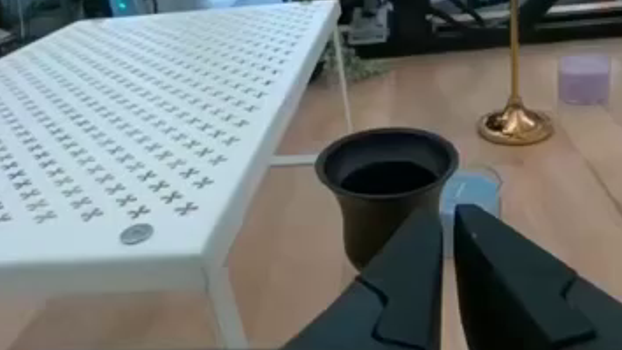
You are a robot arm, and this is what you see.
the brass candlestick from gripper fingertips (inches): 15.8
